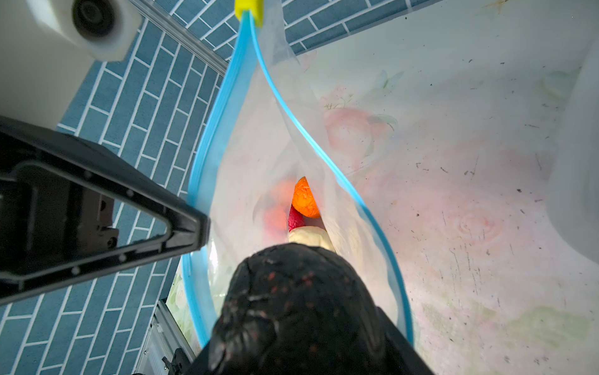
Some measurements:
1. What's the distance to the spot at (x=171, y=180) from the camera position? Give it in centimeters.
66.2
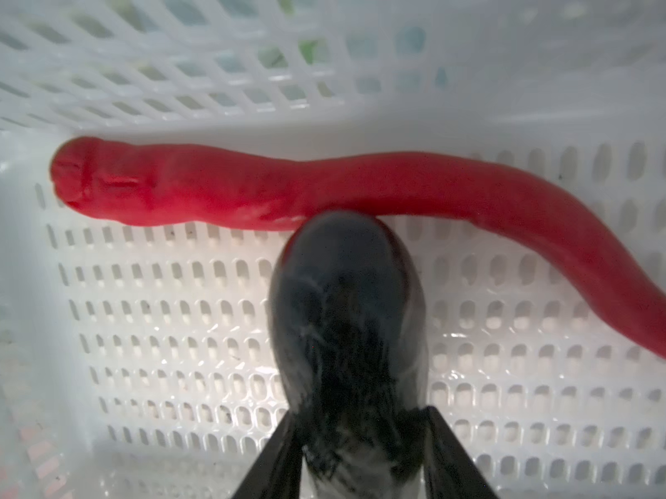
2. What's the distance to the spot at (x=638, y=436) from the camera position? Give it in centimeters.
9.4
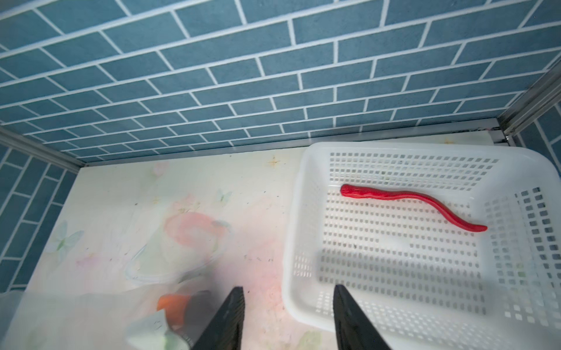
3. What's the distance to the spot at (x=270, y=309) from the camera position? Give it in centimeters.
37.5
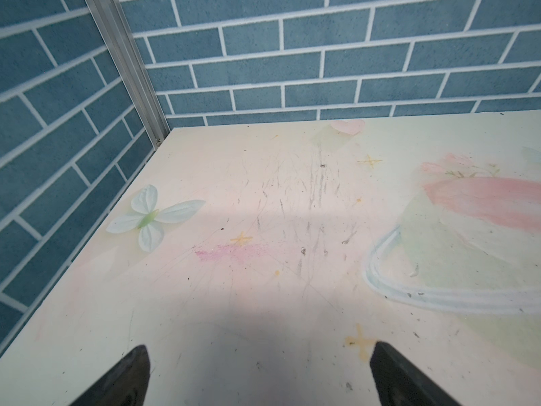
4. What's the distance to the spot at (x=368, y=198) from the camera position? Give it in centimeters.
26.5
